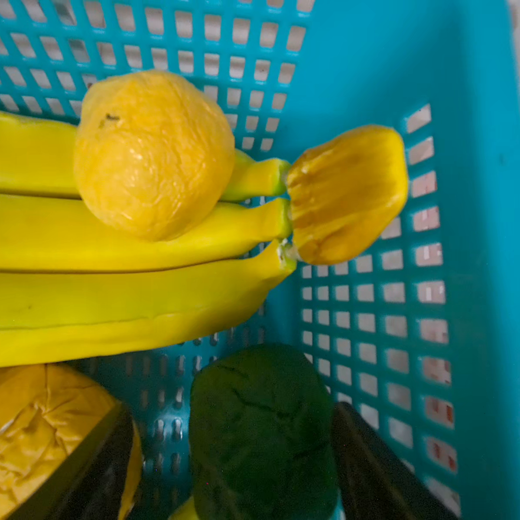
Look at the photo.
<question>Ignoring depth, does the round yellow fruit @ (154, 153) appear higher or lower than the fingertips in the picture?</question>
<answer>higher</answer>
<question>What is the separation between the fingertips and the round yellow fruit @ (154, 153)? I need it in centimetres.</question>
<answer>8.1 cm</answer>
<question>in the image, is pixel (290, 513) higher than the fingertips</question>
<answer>no</answer>
